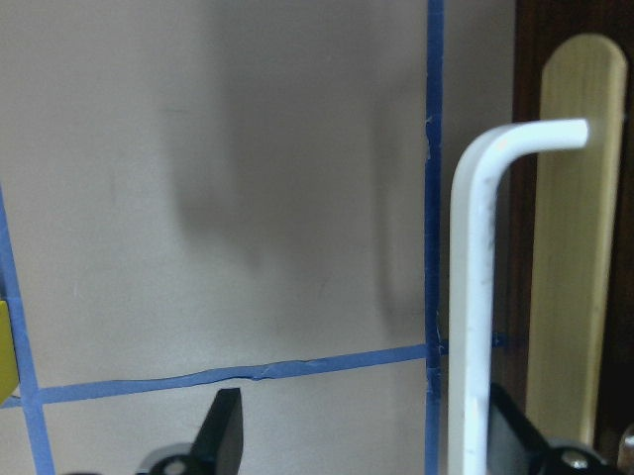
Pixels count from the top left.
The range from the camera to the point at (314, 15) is 24.7 centimetres.
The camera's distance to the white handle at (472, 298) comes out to 15.3 centimetres.
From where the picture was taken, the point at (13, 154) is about 23.5 centimetres away.
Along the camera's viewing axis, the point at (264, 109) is 25.3 centimetres out.
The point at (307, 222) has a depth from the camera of 27.0 centimetres.
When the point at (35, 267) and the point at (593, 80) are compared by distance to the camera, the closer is the point at (593, 80).
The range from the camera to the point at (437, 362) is 30.5 centimetres.
